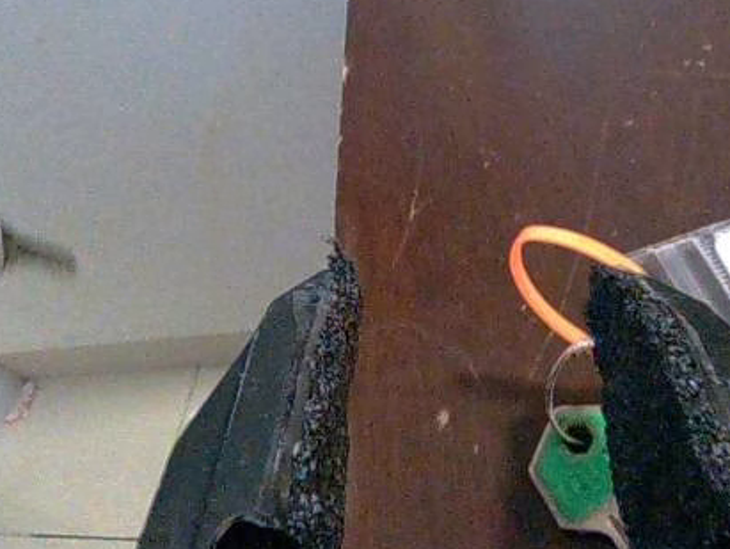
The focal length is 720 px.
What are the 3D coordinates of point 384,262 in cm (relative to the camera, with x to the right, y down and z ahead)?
(0.5, -0.3, 17.6)

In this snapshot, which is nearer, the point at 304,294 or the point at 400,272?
the point at 304,294

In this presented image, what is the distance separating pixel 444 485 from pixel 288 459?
69 millimetres

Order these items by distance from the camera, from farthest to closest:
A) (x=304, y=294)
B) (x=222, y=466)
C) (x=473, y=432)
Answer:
(x=473, y=432) > (x=304, y=294) > (x=222, y=466)

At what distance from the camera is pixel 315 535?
74 millimetres

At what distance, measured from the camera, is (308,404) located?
8.1 cm

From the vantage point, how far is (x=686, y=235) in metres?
0.14

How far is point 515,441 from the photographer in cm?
13.3

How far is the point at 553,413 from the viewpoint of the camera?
0.13 metres

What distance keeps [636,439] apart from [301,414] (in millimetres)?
44

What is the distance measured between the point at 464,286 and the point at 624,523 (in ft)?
0.23

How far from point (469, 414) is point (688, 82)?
0.10 m

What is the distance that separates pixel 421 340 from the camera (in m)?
0.16

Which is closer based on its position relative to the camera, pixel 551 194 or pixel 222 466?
pixel 222 466

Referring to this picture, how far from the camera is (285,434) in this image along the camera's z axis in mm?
76

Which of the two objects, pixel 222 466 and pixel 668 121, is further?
pixel 668 121

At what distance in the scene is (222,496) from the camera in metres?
0.07

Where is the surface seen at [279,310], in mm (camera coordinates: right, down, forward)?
(-11, 5, 96)

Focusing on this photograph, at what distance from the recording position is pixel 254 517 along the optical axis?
69 mm

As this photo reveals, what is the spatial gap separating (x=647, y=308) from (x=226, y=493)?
0.183ft

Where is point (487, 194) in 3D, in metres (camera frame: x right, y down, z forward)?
(0.030, -0.020, 0.174)

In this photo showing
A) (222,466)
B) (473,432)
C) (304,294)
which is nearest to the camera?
(222,466)

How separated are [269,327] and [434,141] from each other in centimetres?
11.3
